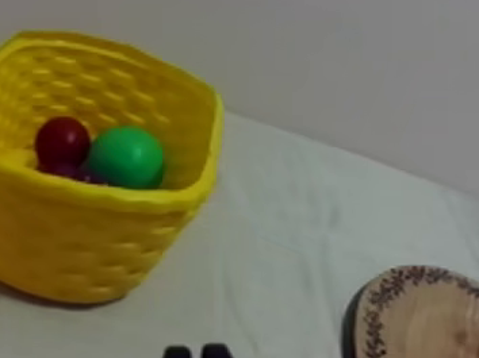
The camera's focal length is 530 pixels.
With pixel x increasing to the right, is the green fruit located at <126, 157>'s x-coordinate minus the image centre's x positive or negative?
Negative

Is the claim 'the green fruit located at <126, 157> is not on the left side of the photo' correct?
No

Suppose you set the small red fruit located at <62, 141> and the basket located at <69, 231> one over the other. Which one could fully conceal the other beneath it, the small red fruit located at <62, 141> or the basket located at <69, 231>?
The basket

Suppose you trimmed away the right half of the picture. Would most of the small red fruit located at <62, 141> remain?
Yes

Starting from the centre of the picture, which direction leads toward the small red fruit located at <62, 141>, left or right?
Left

